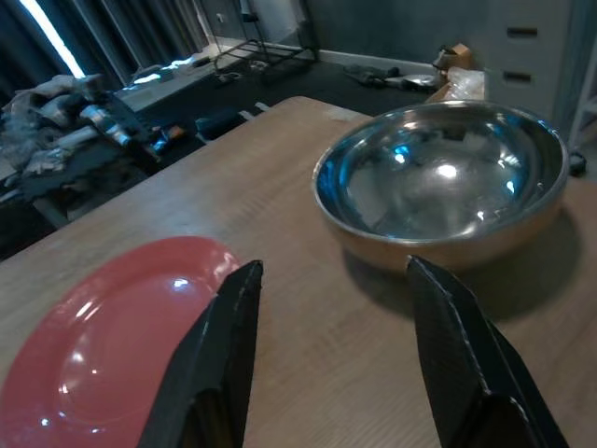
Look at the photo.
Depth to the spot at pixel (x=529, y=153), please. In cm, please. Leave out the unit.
27.0
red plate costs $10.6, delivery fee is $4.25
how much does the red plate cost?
$10.6
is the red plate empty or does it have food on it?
it's empty
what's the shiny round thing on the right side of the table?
it's a silver metal bowl.
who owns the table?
can't tell from the photo
